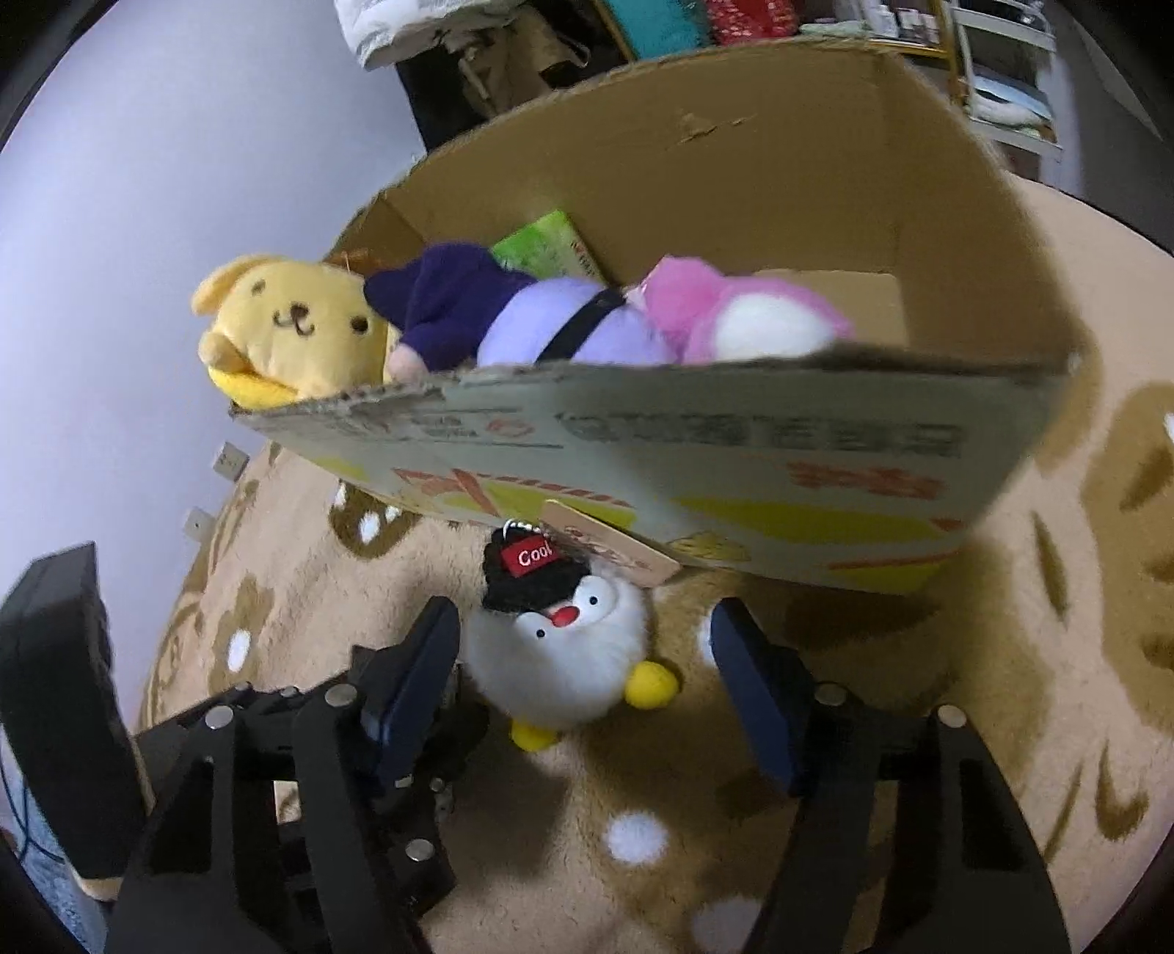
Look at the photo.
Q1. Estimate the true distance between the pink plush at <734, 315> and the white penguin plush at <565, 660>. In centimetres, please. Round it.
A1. ~10 centimetres

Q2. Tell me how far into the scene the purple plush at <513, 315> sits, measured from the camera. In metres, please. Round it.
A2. ~0.11 metres

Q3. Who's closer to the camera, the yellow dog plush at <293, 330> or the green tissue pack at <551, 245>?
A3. the yellow dog plush

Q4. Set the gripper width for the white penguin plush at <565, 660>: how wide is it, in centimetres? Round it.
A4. ~6 centimetres

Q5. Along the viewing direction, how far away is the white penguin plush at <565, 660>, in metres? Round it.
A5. ~0.12 metres

